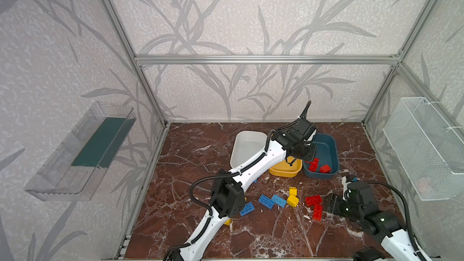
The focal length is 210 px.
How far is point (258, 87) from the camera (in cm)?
110.5
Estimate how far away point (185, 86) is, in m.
1.09
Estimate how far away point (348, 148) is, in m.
1.11
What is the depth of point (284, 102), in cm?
118.3
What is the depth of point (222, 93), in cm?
113.0
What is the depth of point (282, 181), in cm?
99.0
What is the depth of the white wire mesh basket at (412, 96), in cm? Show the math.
Opposite edges: (399, 97), (425, 96)
Real size ~ 9.6 cm
Size in the image = sqrt((425 - 399)**2 + (97 - 96)**2) = 26 px
Distance from the camera = focal length * real size / size in the image = 210 * 9.6 / 26 = 77.5 cm
